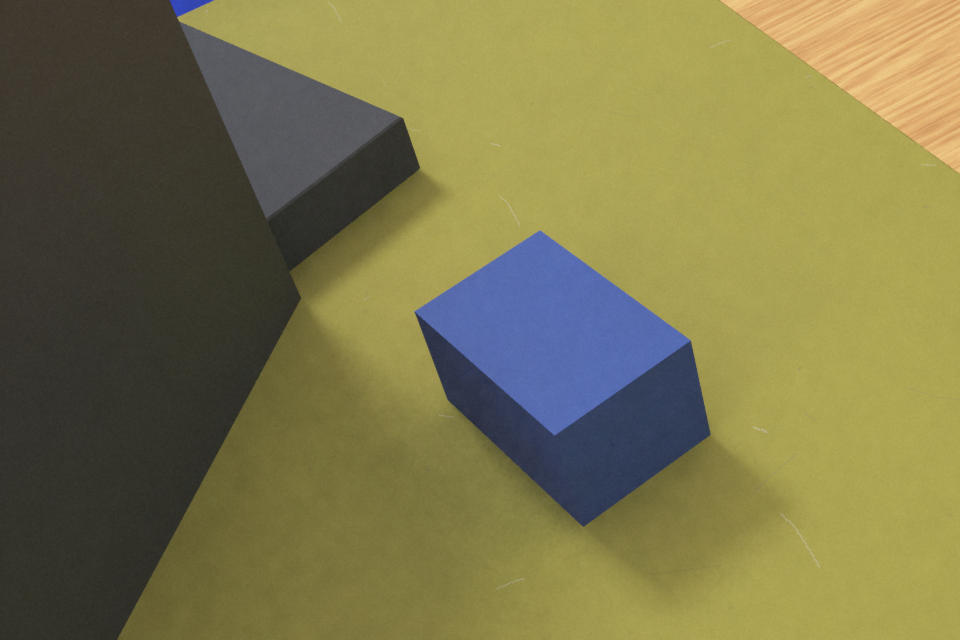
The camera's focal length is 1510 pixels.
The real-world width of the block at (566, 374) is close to 8.3cm.
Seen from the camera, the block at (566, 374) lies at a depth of 42.0cm.
